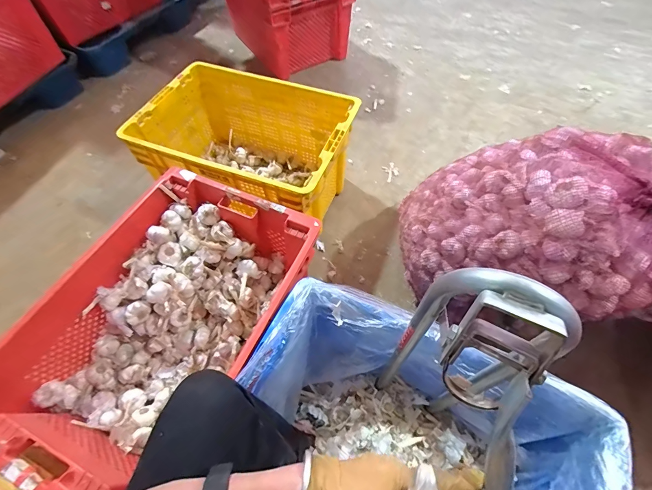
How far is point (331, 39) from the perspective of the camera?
157.6 centimetres

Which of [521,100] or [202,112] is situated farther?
[521,100]

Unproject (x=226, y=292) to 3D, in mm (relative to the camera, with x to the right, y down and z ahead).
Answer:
(-249, 117, 808)

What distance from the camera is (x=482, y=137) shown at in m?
1.403

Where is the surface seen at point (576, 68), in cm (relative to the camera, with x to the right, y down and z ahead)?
(128.1, -90.1, 165.7)

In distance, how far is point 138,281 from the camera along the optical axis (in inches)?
29.23

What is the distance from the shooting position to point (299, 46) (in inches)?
59.55

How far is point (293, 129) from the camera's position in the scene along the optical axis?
3.860ft

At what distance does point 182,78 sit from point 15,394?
3.039 ft

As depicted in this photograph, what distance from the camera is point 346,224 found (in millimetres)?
1111

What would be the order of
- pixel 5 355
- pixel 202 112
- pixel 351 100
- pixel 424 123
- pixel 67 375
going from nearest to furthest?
pixel 5 355 < pixel 67 375 < pixel 351 100 < pixel 202 112 < pixel 424 123

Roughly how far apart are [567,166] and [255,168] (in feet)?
3.169

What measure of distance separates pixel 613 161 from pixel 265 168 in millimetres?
978

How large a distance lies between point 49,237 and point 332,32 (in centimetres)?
144.2

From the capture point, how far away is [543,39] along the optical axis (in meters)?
1.796

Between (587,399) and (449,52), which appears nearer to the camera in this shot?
(587,399)

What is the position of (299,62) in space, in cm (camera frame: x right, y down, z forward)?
(-13.0, -89.0, 158.2)

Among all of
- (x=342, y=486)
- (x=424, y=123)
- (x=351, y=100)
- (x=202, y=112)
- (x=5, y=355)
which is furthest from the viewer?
(x=424, y=123)

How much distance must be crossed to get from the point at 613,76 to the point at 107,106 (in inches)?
95.60

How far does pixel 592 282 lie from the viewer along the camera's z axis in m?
0.528

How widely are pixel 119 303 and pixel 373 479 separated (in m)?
0.681

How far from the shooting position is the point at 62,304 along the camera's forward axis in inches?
26.17
